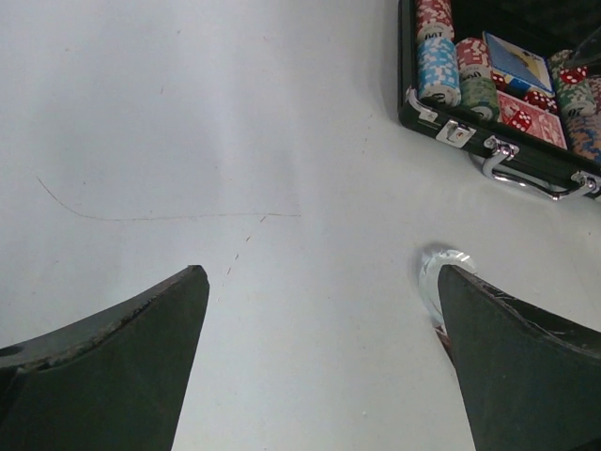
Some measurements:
Input: Which way, and how far, should the hand shift sideways to be centered on the case handle?
Output: right 0.164m
Input: Along the tool's pointing axis, how far past the tip is the case handle?
Output: 0.202m
